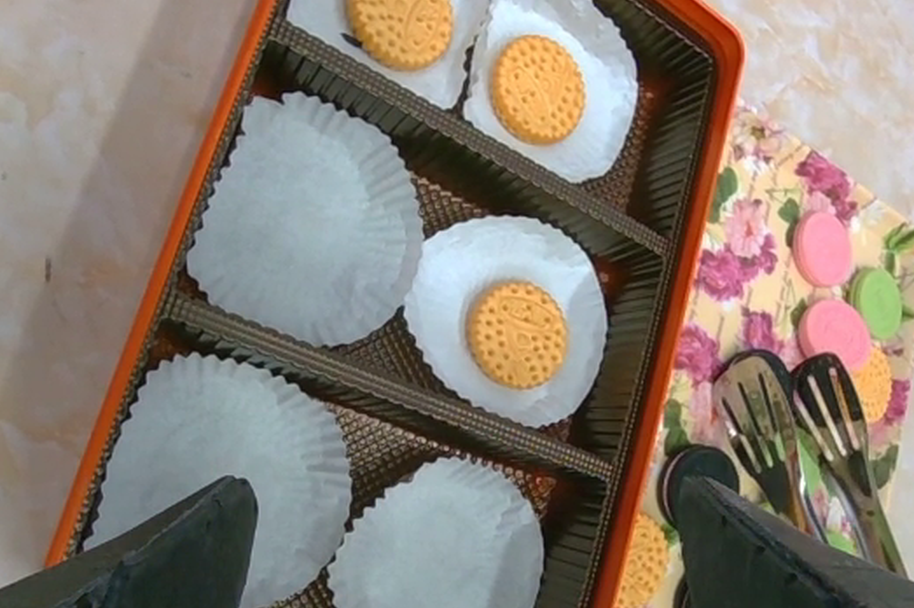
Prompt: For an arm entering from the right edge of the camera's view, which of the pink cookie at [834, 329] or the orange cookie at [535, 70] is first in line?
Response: the pink cookie

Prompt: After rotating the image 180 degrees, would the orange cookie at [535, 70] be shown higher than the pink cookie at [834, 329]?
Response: no

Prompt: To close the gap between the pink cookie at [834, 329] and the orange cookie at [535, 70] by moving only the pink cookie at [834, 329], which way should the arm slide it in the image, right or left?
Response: left

